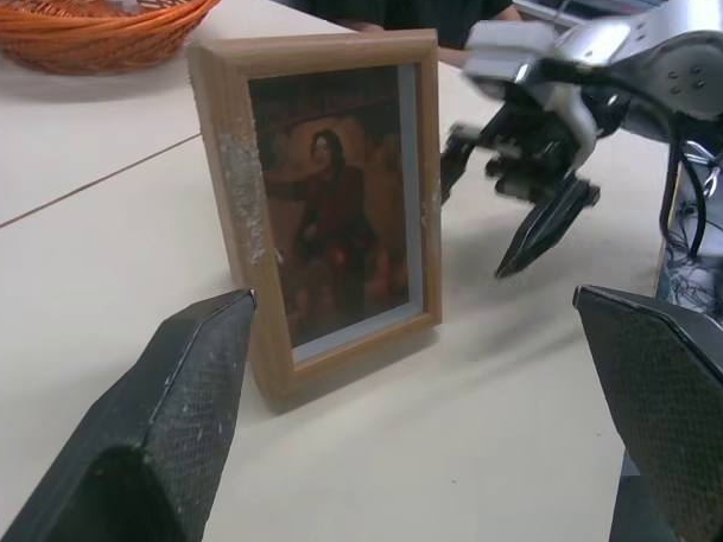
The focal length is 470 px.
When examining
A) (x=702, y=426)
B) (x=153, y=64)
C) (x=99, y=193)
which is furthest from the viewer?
(x=153, y=64)

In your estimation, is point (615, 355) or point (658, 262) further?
point (658, 262)

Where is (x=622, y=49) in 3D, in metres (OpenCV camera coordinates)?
(0.145, -0.123, 0.255)

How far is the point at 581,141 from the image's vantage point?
0.266 metres

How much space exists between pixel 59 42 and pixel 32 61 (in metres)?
0.062

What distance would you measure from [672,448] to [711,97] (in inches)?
10.96

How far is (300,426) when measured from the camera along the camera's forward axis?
23.0 centimetres

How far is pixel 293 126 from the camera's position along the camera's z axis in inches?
7.64

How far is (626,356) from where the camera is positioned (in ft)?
0.268

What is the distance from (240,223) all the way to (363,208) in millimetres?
63

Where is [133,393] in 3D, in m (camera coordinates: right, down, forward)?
(-0.030, 0.016, 0.061)

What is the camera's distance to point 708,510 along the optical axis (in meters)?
0.063

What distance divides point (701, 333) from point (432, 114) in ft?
0.591

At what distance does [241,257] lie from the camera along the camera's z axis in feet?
0.649

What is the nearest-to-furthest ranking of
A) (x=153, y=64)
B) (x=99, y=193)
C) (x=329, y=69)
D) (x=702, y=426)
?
1. (x=702, y=426)
2. (x=329, y=69)
3. (x=99, y=193)
4. (x=153, y=64)

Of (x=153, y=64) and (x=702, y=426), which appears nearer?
(x=702, y=426)

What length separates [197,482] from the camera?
0.066 meters

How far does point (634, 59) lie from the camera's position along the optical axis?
251 millimetres

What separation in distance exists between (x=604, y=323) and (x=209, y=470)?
7.4 centimetres

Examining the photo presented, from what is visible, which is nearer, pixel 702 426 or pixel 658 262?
pixel 702 426

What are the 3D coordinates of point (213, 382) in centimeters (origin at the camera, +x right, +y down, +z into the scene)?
(-2.3, 1.8, 7.3)

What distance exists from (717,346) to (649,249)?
359 mm

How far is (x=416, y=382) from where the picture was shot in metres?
0.258
